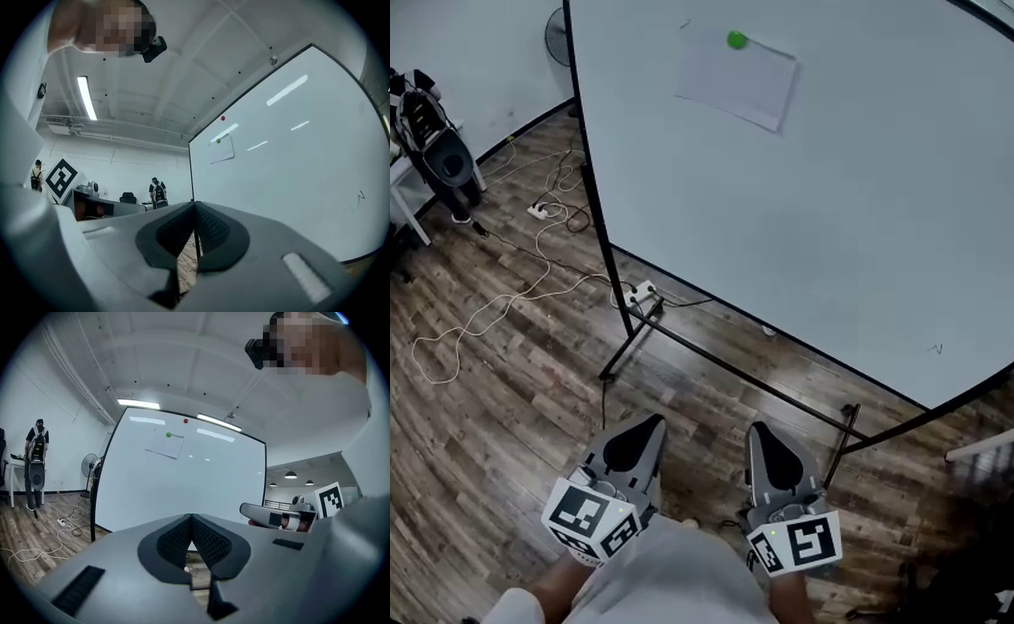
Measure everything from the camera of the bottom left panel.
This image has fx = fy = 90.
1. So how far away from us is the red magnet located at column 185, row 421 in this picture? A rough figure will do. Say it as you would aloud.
Fifty-eight centimetres.
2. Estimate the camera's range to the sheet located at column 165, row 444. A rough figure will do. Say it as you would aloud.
Fifty-four centimetres.
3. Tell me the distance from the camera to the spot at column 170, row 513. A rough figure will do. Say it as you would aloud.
Forty-nine centimetres.
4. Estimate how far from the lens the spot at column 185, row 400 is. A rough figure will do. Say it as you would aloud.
Two hundred forty-three centimetres.
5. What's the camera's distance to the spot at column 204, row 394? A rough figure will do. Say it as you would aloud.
Two hundred thirteen centimetres.
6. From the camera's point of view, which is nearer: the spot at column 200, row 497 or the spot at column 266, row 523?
The spot at column 266, row 523.
